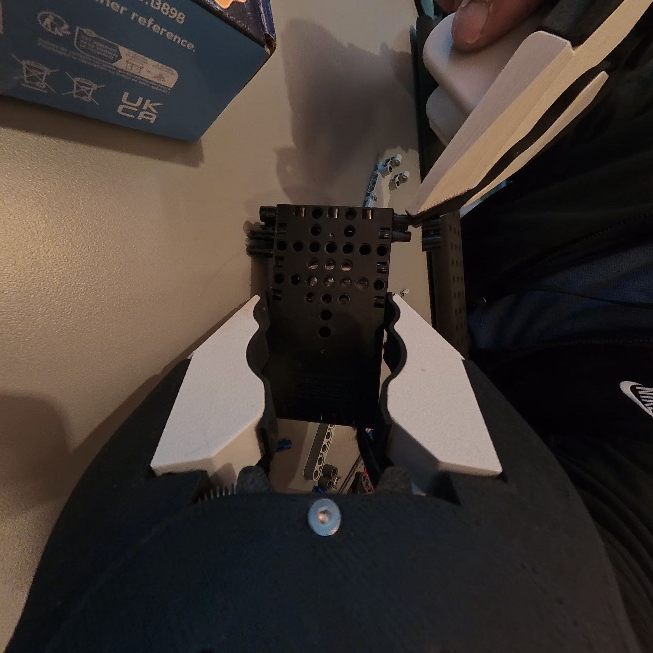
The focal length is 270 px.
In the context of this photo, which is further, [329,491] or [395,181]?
[395,181]

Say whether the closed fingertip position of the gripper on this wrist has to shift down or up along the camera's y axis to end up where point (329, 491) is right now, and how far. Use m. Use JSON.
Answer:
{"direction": "down", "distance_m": 0.129}

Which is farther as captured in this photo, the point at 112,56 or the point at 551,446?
the point at 551,446

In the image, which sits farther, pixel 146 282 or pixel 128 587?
pixel 146 282

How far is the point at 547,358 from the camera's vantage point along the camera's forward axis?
0.361 metres

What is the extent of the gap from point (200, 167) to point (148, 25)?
0.059 meters

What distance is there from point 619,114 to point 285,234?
45.8 cm

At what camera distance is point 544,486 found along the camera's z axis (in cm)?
5.7

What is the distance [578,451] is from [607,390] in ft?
0.261

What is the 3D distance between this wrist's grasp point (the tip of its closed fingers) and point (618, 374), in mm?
382

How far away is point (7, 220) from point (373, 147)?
0.838 ft

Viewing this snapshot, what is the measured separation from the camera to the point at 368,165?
24.4cm

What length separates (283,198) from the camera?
167 mm

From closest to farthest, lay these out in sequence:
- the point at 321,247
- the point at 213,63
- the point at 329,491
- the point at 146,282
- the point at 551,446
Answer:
the point at 213,63
the point at 146,282
the point at 321,247
the point at 329,491
the point at 551,446

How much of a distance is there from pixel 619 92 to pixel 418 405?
1.615 ft

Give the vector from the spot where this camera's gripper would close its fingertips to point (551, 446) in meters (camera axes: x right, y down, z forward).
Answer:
(0.283, 0.166, 0.192)

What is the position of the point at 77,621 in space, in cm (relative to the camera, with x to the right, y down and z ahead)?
(-3.5, 4.1, 3.8)

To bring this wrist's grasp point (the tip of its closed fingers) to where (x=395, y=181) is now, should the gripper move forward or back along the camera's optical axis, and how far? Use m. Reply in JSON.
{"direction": "forward", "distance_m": 0.099}

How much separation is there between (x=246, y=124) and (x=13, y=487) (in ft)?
0.585

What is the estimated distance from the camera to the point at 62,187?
3.63 inches

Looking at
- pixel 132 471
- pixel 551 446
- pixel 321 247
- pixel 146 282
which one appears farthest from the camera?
pixel 551 446

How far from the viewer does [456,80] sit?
0.359 feet

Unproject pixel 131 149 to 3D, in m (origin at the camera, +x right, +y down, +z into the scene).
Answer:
(-0.077, -0.070, 0.108)

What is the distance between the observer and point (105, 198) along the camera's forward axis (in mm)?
101

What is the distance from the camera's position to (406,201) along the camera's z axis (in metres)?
0.302

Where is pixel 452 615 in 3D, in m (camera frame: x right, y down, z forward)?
(0.018, 0.041, 0.039)

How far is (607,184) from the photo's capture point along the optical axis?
32.3cm
